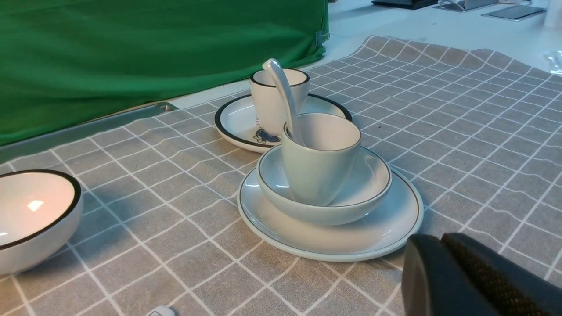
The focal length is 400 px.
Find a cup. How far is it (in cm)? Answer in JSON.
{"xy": [318, 163], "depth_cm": 34.4}
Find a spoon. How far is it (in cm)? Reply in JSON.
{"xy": [272, 67], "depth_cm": 34.4}
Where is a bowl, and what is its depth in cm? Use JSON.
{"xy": [41, 206], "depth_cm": 35.9}
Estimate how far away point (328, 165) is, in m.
0.34
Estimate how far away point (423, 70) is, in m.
0.80
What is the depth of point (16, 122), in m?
0.52
